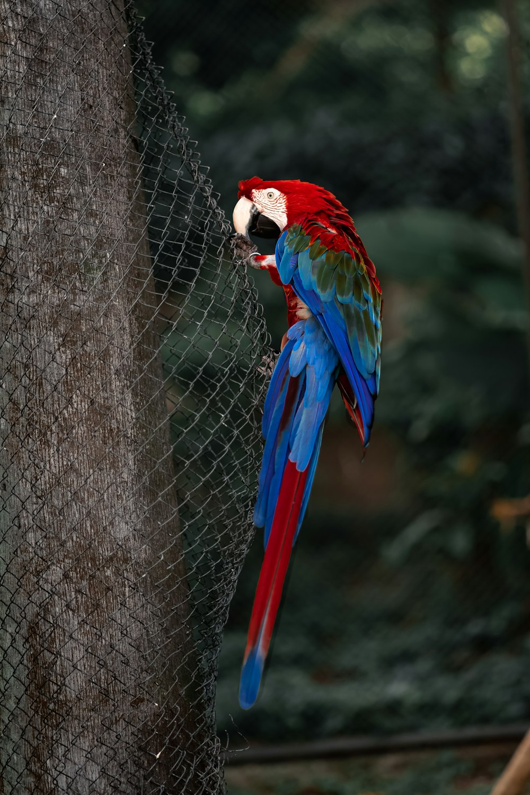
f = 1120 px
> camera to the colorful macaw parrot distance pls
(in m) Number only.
1.57
